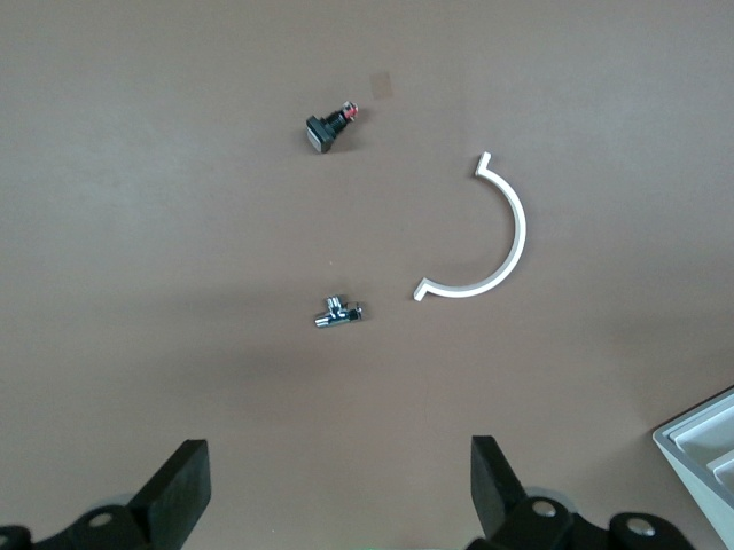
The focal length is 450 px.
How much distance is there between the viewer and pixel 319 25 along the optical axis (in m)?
0.521

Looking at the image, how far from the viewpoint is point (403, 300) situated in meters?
0.574

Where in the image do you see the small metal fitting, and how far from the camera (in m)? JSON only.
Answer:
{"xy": [336, 311], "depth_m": 0.569}

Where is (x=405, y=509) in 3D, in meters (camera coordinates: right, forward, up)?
(0.050, 0.631, -0.328)

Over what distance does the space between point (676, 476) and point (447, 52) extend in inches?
24.49

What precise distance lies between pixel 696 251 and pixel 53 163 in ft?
2.693

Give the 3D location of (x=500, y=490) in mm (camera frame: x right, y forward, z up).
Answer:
(34, 115, -55)

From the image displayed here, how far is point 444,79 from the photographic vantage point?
20.53 inches

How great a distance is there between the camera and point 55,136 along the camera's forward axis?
569mm

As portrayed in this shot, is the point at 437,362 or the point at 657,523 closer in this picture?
the point at 657,523

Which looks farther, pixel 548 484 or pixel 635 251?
pixel 548 484

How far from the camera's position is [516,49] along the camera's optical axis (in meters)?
0.510

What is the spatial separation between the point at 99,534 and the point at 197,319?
1.747ft

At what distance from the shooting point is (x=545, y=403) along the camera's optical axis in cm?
58.5

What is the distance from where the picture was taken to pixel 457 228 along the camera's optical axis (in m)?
0.552

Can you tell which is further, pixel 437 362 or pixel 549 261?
pixel 437 362

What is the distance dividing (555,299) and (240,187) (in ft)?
1.390

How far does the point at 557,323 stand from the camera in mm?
564
